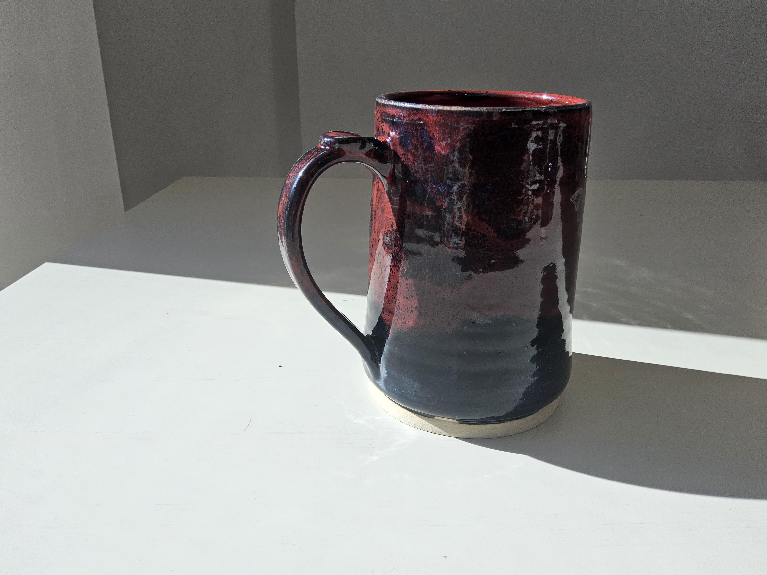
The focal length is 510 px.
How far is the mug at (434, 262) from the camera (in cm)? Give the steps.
Opposite edges: (434, 89), (434, 432)
Real size ≈ 13.9 cm
Size in the image = 432 − 89 = 343 px
Depth = focal length × real size ÷ size in the image = 510 × 13.9 ÷ 343 = 20.7 cm
